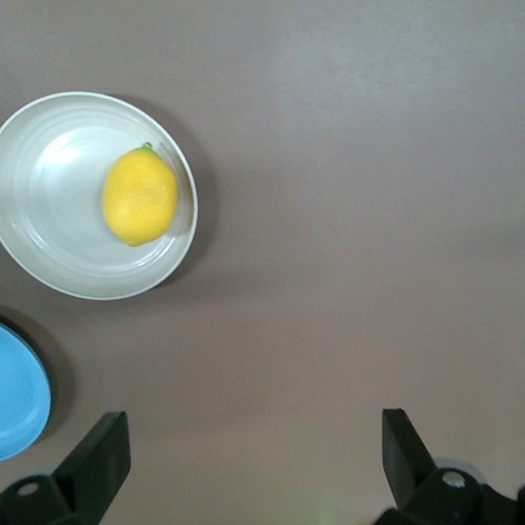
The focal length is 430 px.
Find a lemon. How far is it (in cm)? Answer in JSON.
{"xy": [140, 194], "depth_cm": 36.7}
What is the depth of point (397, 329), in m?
0.486
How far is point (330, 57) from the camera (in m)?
0.398
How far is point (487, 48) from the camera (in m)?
0.399
